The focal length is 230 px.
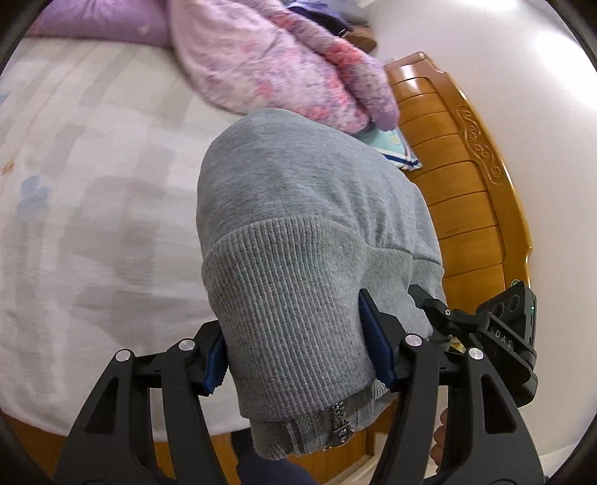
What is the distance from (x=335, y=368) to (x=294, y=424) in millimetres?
30

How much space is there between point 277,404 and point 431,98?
1.595 metres

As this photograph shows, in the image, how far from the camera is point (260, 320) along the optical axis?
0.083 m

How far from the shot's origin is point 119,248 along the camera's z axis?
0.293m

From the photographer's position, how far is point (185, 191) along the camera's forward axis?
15.73 inches

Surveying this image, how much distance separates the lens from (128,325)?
0.891ft

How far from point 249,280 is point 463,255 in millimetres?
1098

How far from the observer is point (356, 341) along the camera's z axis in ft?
0.291

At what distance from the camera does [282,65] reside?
52.0cm

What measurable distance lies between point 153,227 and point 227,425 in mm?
398

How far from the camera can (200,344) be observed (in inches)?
3.19

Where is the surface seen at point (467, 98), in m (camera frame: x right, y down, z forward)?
(1.039, -0.874, 0.914)

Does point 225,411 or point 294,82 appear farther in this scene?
point 294,82

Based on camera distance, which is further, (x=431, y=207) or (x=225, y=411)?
(x=431, y=207)

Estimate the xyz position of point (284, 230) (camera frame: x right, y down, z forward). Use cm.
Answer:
(-0.5, -0.4, 8.9)

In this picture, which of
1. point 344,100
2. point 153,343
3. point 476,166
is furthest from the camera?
point 476,166

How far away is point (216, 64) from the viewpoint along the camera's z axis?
444mm

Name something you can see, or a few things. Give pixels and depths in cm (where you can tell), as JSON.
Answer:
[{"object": "bed", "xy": [93, 179]}, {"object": "footboard", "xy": [466, 194], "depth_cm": 88.1}]
